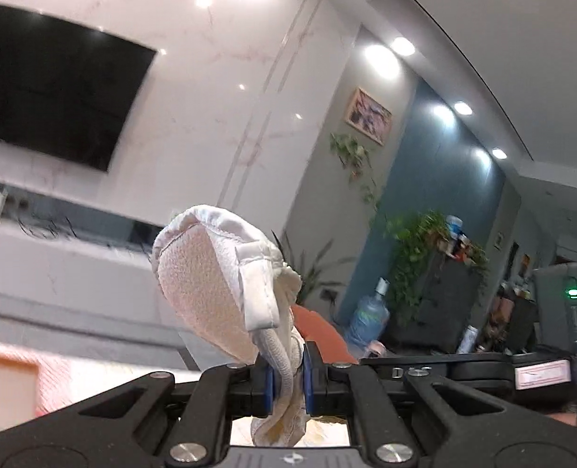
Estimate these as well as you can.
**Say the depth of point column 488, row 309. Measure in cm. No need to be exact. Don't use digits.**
Four hundred twenty-four centimetres

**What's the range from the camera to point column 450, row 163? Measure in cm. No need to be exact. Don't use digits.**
Three hundred sixteen centimetres

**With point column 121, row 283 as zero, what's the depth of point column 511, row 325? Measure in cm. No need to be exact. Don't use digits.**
Two hundred seventy-eight centimetres

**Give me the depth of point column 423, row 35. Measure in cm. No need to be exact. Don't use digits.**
Two hundred thirty centimetres

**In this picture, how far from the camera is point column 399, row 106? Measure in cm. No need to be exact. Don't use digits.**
Two hundred sixty-seven centimetres

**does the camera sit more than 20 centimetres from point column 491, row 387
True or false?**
False

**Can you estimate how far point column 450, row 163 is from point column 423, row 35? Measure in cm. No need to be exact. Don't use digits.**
One hundred thirty-three centimetres

